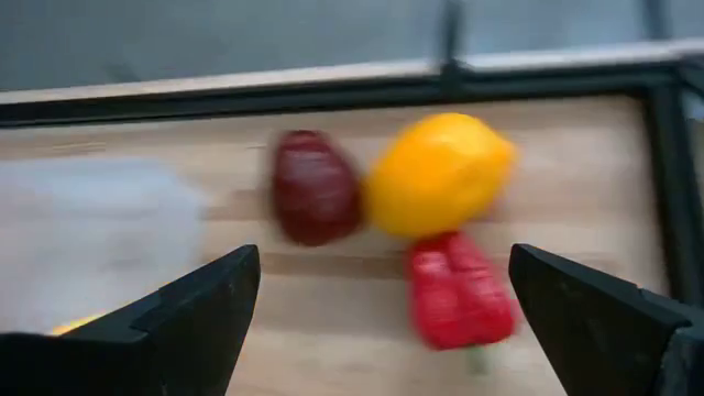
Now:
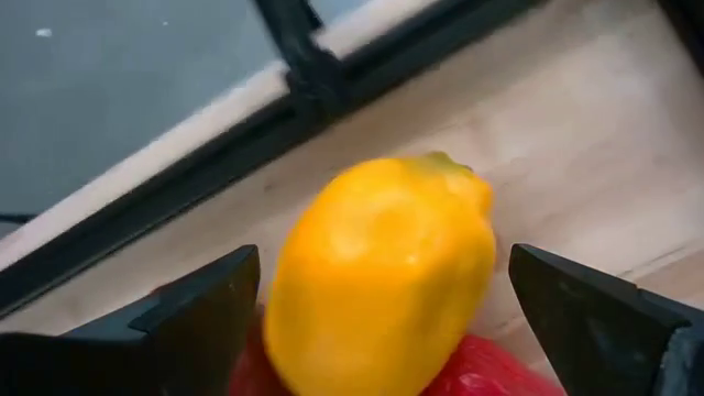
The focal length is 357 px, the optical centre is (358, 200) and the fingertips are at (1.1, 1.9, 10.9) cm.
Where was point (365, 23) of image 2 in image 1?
[504, 61]
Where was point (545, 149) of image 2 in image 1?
[547, 170]
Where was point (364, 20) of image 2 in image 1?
[504, 59]
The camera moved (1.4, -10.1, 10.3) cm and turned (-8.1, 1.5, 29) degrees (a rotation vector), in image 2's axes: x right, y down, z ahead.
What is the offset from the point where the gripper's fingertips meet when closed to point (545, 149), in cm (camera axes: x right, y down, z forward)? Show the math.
Same point in image 1: (547, 170)
Lens distortion: small
Corrected for the turn = (547, 170) rotated by (8.1, -1.5, -29) degrees = (491, 32)
Shift in y = 32 - 149 = -117 px
Pixels from centre = 32 - 200 = -168 px
Depth = (focal length · move down - pixels from centre · move ahead) / shift = (357 · (-10.1) - (-168) · 10.3) / (-117) = (-3605.7 - (-1730.4)) / (-117) = -1875.3 / (-117) = 16.0 cm
Right of the camera = (x - centre x) · depth / focal length = (545 - 358) · 16.0 / 357 = 8.4 cm
Down from the camera = (y - centre y) · depth / focal length = (149 - 200) · 16.0 / 357 = -2.3 cm
Offset = (right, down, depth) - fingertips = (8.4, -2.3, 16.0) - (1.1, 1.9, 10.9) = (7.3, -4.2, 5.1) cm
Between the fingers? no
